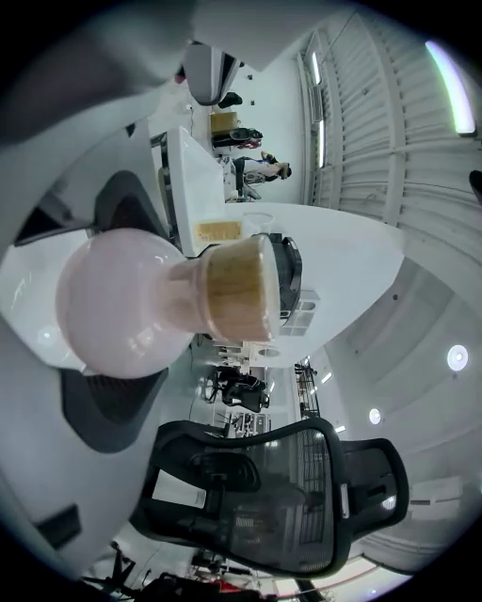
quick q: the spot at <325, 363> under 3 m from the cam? No.
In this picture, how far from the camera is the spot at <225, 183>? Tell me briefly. It's 1.06 m away.
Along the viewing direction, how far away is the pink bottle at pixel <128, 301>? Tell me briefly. Somewhere near 0.05 m.
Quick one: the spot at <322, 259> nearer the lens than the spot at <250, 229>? No.
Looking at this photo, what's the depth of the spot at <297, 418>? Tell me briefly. The depth is 4.02 m.
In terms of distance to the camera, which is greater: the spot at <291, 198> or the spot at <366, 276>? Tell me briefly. the spot at <291, 198>
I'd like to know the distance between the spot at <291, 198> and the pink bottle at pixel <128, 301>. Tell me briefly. Best guess: 4.55 m.
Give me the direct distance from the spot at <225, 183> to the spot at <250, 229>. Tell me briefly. Roughly 1.00 m.
